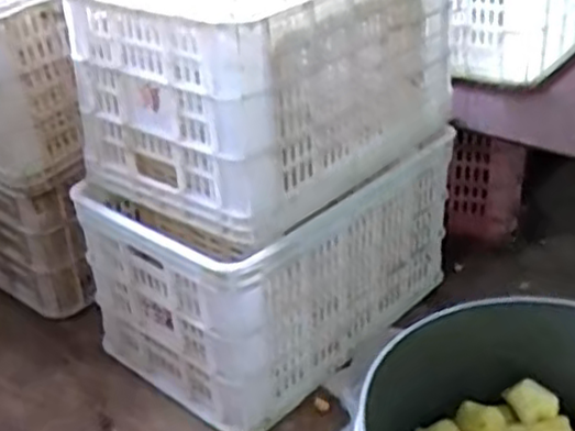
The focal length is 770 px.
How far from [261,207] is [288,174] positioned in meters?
0.074

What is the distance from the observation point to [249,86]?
0.884 meters

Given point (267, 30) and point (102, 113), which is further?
point (102, 113)

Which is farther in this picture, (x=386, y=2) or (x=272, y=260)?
(x=386, y=2)

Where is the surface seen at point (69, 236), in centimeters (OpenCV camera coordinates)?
(-35.6, 3.5, 125.2)

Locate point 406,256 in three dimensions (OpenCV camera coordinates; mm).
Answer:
(191, 66, 1246)

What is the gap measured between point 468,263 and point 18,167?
2.679 feet

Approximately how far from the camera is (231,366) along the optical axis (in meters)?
1.025

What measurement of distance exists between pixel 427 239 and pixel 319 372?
0.292m

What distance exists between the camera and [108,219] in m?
1.058

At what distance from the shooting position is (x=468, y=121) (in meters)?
1.307

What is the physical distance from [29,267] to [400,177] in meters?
0.656

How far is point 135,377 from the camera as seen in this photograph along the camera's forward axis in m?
1.185

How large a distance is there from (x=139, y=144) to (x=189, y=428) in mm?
401

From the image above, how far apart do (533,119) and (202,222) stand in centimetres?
62.2

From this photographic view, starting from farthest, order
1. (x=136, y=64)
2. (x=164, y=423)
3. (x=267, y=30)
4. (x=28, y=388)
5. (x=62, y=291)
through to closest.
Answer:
(x=62, y=291), (x=28, y=388), (x=164, y=423), (x=136, y=64), (x=267, y=30)

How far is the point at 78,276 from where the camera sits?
52.51 inches

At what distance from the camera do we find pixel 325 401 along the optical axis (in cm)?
110.4

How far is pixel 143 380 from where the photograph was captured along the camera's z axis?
3.879ft

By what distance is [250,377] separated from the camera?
1.023m

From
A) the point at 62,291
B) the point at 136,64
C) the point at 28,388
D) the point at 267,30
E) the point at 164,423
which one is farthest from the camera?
the point at 62,291

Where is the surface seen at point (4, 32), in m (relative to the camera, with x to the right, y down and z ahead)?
(-0.391, -0.253, 1.048)
